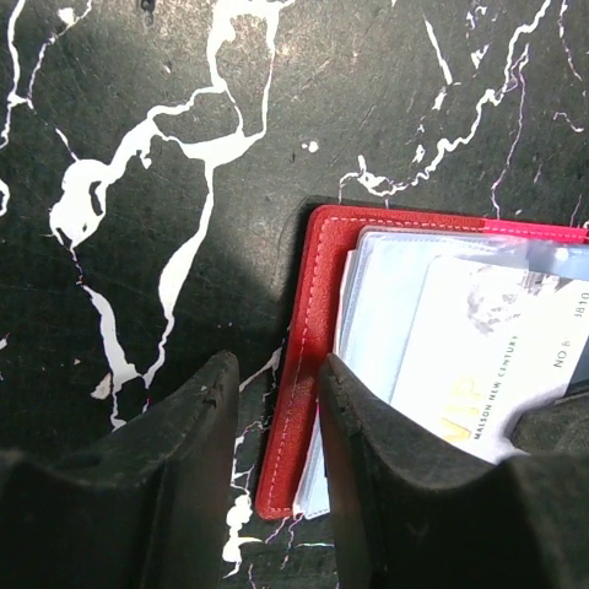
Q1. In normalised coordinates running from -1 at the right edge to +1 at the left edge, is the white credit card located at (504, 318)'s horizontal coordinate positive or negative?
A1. negative

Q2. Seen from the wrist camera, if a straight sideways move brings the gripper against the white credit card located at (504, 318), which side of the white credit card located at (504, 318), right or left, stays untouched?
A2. right

